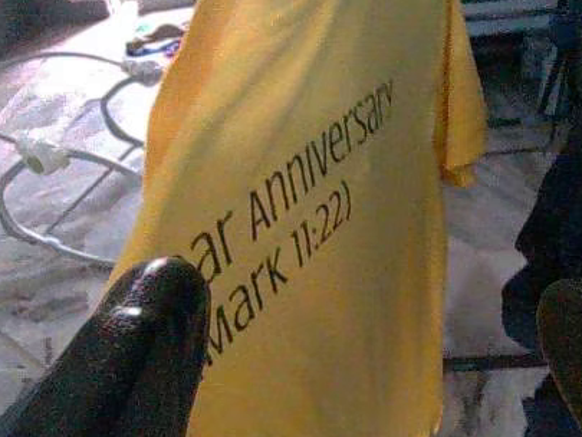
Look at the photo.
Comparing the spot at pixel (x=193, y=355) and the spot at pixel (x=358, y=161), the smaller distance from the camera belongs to the spot at pixel (x=193, y=355).
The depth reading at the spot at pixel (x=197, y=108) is 24.5 centimetres.
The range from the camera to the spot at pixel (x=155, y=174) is 24.3 centimetres.
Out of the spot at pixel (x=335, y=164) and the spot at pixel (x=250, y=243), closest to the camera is the spot at pixel (x=250, y=243).
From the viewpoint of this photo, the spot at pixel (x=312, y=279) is 33.7 centimetres away.
